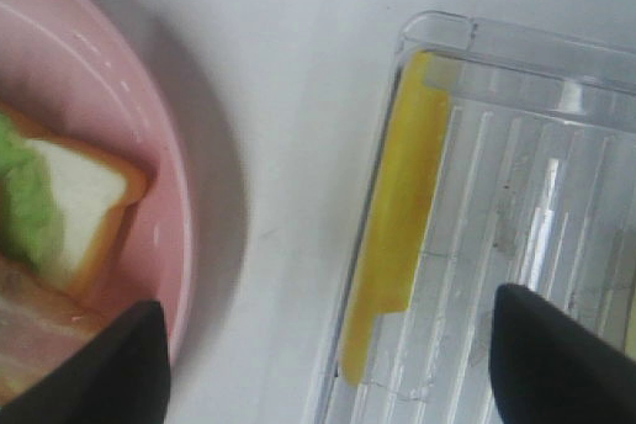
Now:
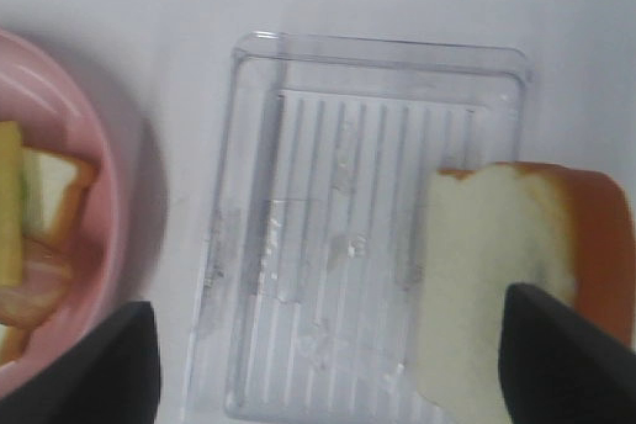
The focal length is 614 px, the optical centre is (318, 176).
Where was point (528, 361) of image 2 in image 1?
on the gripper
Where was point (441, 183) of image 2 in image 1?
out of view
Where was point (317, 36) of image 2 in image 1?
[492, 21]
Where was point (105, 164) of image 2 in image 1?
[170, 179]
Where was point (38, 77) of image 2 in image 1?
[76, 32]
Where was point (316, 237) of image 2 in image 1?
[458, 312]
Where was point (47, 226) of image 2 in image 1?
[76, 263]
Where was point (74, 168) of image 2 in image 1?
[120, 179]
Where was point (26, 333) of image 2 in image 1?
hidden
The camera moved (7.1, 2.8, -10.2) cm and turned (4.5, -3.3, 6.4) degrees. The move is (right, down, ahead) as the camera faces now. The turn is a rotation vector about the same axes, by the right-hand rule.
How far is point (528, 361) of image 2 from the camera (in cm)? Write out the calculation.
Same point in image 1: it moves with the camera, so can't triangulate
Estimated depth ≈ 10.5 cm
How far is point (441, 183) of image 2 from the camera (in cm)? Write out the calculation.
Same point in image 1: out of view, so can't triangulate
Estimated depth ≈ 29.7 cm
